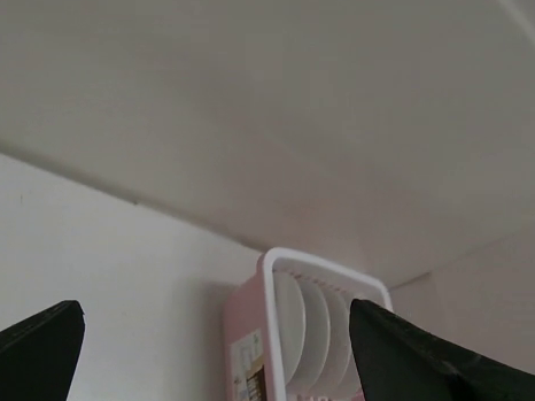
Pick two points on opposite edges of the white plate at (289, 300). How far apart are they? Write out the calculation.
Physical span: about 14.0 cm
Edge pixels: (286, 273), (297, 368)
Span in pixels = sqrt((297 - 286)^2 + (368 - 273)^2) = 96 px
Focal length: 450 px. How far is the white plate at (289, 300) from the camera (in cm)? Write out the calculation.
Depth = focal length * physical span / span in pixels = 450 * 14.0 / 96 = 65.6 cm
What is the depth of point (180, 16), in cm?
49.3
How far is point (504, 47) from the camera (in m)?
0.538
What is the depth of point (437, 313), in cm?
100.1
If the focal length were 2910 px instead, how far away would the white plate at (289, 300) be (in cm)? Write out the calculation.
Depth = focal length * physical span / span in pixels = 2910 * 14.0 / 96 = 424.4 cm
